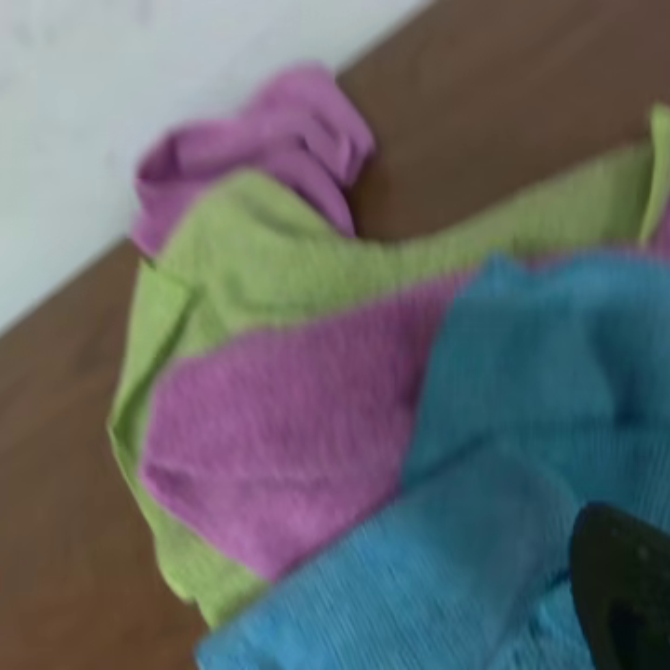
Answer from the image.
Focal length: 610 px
[request] How much more must the gripper move forward for its fingers to be level with the cloth at 298,136, in centimeters?
[reply] 30.8 centimeters
[request] The cloth at 298,136 is on the left or the right of the end effector?
[reply] right
